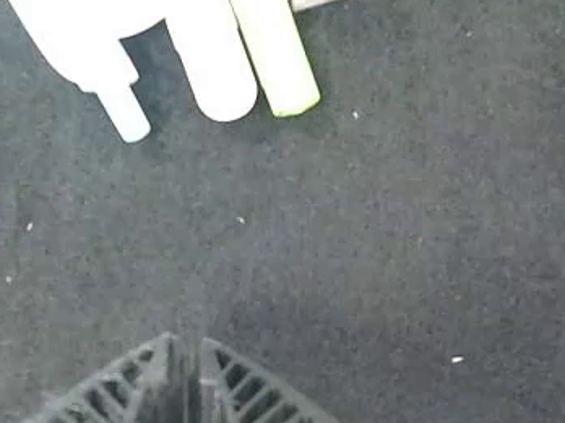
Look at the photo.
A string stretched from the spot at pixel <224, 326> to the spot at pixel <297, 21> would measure 7.2 cm.
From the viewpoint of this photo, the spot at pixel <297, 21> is 17.3 cm away.
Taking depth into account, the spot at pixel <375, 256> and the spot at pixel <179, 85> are 6.0 cm apart.
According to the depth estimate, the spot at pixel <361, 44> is 17.1 cm from the camera.
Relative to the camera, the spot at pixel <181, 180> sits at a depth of 16.6 cm.
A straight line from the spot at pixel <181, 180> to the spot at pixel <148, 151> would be 1.0 cm long.
